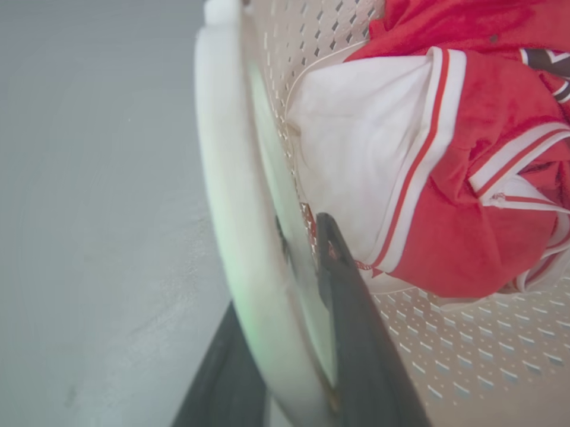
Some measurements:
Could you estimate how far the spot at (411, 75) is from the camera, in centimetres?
16.8
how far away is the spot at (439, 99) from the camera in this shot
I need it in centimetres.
15.9
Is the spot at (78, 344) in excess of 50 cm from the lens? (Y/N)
N
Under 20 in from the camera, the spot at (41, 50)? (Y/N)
Y
